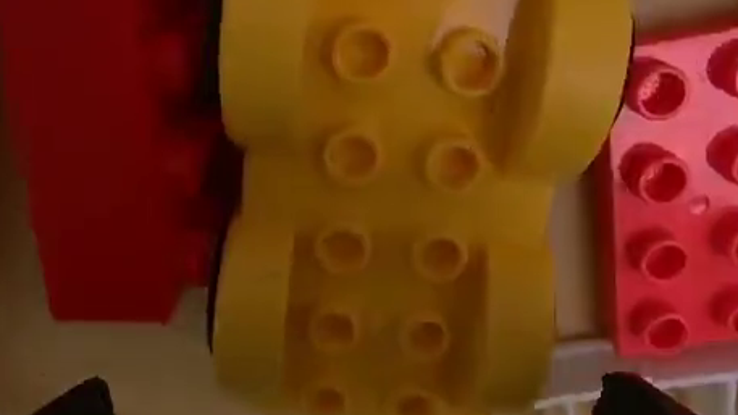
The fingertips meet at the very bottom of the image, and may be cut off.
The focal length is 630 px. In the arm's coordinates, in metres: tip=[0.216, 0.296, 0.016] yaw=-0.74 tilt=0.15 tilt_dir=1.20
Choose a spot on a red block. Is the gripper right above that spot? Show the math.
Red block: at (86, 99)
Spot straight below the gripper: (364, 352)
Gap right in the picture ≈ -0.038 m
Gap up in the picture ≈ 0.046 m
Picture right, in the arm's axes = (cos(yaw), sin(yaw)) = (cos(-0.74), sin(-0.74)) = (0.738, -0.674)
Picture up, in the arm's axes = (-sin(yaw), cos(yaw)) = (0.674, 0.738)
Move = gap right × picture right + gap up × picture up = -0.038 × (0.738, -0.674) + 0.046 × (0.674, 0.738) = (0.003, 0.060) m
Goal = tip + move = (0.216, 0.296) + (0.003, 0.060) = (0.219, 0.356) m
Distance to move = √(0.003² + 0.060²) = 0.060 m
Lined up (within 0.02 m)? 0.060 ≥ 0.02, so no
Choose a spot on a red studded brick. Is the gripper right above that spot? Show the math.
Red studded brick: at (706, 186)
Spot straight below the gripper: (364, 352)
Gap right in the picture ≈ 0.061 m
Gap up in the picture ≈ 0.026 m
Picture right, in the arm's axes = (cos(yaw), sin(yaw)) = (cos(-0.74), sin(-0.74)) = (0.738, -0.674)
Picture up, in the arm's axes = (-sin(yaw), cos(yaw)) = (0.674, 0.738)
Move = gap right × picture right + gap up × picture up = 0.061 × (0.738, -0.674) + 0.026 × (0.674, 0.738) = (0.063, -0.022) m
Goal = tip + move = (0.216, 0.296) + (0.063, -0.022) = (0.279, 0.274) m
Distance to move = √(0.063² + (-0.022)²) = 0.067 m
Lined up (within 0.02 m)? 0.067 ≥ 0.02, so no
